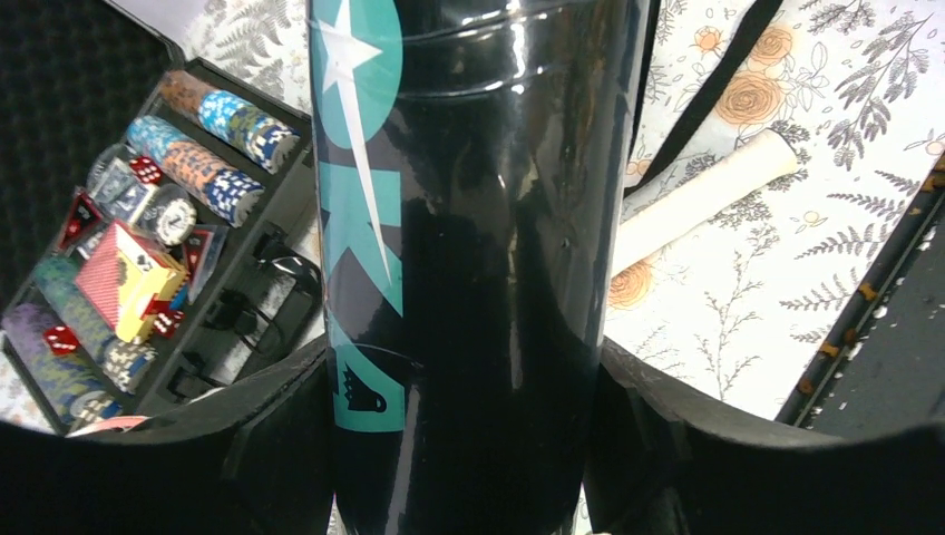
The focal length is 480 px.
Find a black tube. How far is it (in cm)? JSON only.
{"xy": [474, 91], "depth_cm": 6.9}
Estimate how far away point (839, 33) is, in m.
0.30
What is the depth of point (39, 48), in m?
0.42
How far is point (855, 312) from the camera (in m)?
0.26
